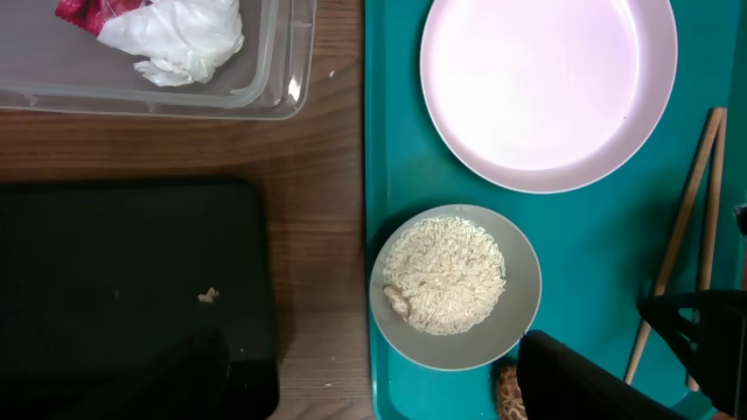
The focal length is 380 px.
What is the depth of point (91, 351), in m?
0.300
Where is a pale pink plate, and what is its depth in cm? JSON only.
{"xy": [549, 86], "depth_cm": 28.9}
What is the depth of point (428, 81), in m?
0.275
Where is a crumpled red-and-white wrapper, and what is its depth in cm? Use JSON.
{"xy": [176, 29], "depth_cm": 23.4}
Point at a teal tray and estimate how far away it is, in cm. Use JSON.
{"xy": [391, 117], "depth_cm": 28.9}
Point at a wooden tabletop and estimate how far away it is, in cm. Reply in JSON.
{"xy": [321, 153], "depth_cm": 29.3}
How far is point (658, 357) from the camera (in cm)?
32.8
